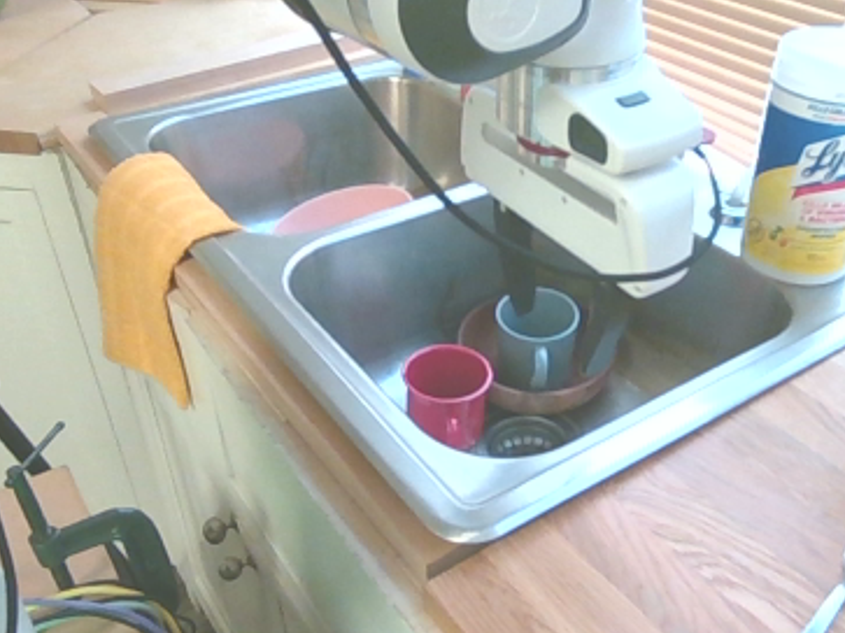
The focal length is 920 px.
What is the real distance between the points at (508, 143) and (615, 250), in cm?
11.7
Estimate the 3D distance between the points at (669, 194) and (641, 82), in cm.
6.7
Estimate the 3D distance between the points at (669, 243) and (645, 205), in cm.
3.1
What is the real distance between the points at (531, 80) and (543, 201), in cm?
9.5
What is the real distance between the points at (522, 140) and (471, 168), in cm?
9.7
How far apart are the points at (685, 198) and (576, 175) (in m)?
0.07
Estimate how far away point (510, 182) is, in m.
0.61
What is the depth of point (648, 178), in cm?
50.7
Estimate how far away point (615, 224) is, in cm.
53.3
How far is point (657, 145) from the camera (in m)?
0.49
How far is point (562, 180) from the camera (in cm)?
56.8
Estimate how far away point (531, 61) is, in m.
0.45
